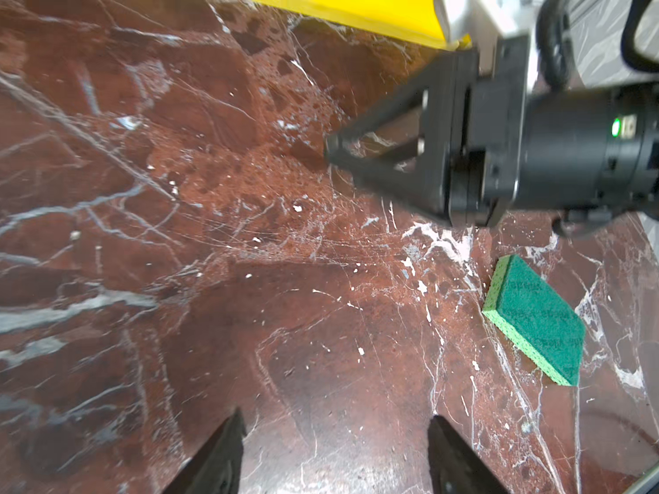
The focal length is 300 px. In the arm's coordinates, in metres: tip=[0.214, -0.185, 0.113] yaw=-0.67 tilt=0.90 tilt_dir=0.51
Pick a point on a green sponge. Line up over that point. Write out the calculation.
Green sponge: pixel (529, 312)
Spot straight below the gripper: (257, 408)
Offset right in the image ~ 0.251 m
Offset up in the image ~ 0.071 m
Image right, in the arm's axes = (cos(yaw), sin(yaw)) = (cos(-0.67), sin(-0.67)) = (0.784, -0.621)
Image up, in the arm's axes = (-sin(yaw), cos(yaw)) = (0.621, 0.784)
Move = offset right * image right + offset up * image up = 0.251 * (0.784, -0.621) + 0.071 * (0.621, 0.784) = (0.241, -0.100) m
New position = tip + move = (0.214, -0.185) + (0.241, -0.100) = (0.455, -0.285) m
Length of the move = sqrt(0.241**2 + (-0.100)**2) = 0.261 m
Lined up to begin with (within 0.02 m)? 0.261 >= 0.02, so no
